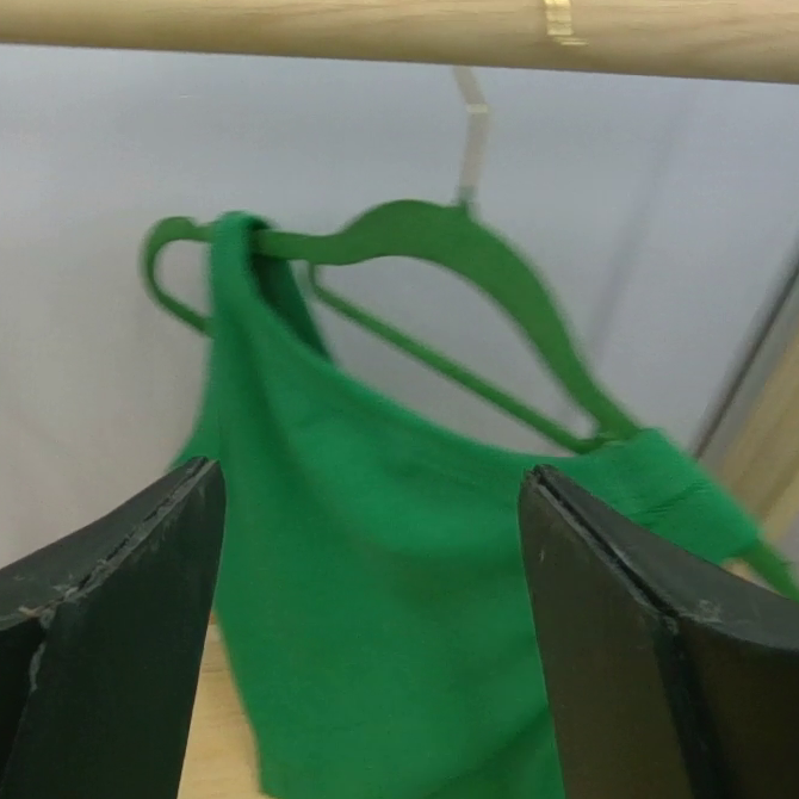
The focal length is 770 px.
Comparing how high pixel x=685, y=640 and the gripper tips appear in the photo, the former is lower.
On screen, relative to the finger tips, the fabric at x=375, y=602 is lower.
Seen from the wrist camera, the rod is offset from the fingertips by 21 mm to the right.
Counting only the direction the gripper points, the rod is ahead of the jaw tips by 132 mm.
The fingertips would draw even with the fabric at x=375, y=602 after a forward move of 99 mm.
